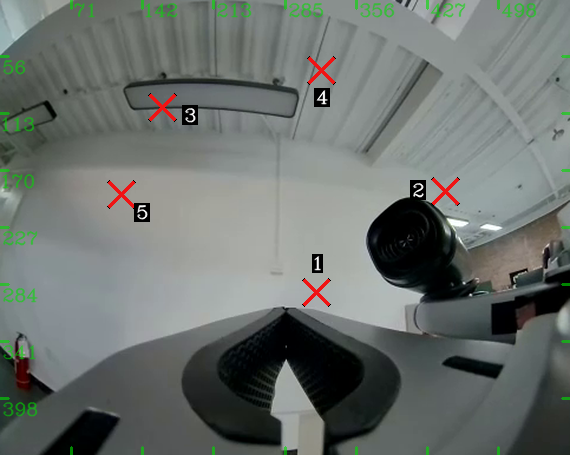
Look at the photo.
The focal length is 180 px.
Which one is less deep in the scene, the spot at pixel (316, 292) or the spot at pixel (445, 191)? spot at pixel (316, 292)
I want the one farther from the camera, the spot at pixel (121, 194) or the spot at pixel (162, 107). spot at pixel (121, 194)
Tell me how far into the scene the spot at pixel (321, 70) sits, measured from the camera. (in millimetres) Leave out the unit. 1041
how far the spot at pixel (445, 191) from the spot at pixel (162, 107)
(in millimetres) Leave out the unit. 3286
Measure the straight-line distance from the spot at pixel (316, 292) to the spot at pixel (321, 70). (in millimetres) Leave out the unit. 1602
